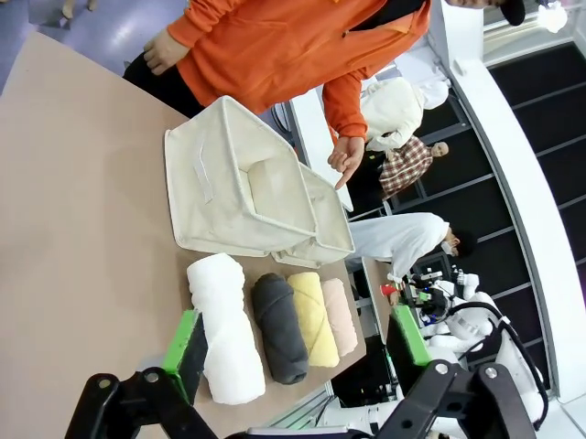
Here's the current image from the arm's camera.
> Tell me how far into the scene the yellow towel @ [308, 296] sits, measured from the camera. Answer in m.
0.734 metres
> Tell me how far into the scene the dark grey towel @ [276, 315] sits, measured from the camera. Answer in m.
0.586 metres
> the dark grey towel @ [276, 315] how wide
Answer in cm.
7.0 centimetres
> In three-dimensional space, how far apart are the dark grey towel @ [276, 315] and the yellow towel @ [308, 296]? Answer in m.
0.161 metres
